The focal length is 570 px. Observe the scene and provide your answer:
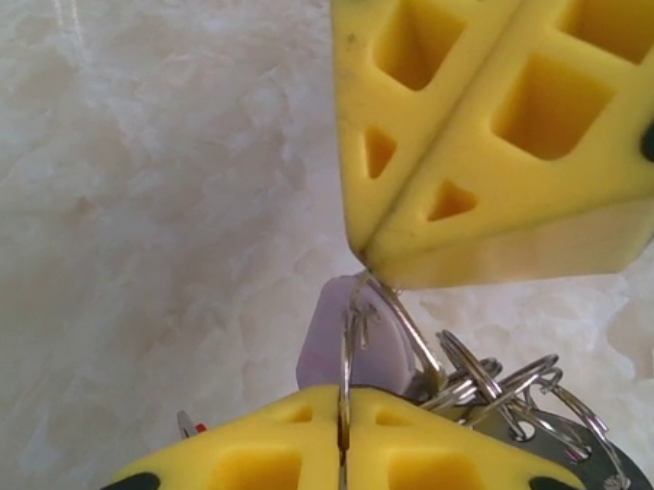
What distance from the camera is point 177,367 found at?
24.5 centimetres

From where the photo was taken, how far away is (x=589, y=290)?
0.298 metres

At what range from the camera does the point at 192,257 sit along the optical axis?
0.282m

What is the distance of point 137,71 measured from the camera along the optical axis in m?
0.372

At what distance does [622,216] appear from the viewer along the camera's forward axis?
2.40 inches

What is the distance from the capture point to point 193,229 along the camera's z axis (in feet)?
0.961

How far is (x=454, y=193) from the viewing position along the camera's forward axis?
6.8 cm

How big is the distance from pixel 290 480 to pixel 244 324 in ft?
0.623

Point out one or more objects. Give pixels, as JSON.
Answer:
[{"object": "small rings", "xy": [495, 386]}, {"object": "pale lilac tag", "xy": [321, 342]}]

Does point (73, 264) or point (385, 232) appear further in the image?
point (73, 264)

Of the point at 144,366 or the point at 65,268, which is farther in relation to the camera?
the point at 65,268

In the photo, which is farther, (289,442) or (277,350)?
(277,350)

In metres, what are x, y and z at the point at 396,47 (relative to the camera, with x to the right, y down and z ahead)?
(0.009, -0.027, 0.076)

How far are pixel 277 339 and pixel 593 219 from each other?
20.9 cm

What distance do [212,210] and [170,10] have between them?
0.211 meters

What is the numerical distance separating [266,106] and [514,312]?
198mm

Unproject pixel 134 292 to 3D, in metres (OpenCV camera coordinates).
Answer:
(-0.089, 0.021, 0.266)

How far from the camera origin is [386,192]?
0.072 metres
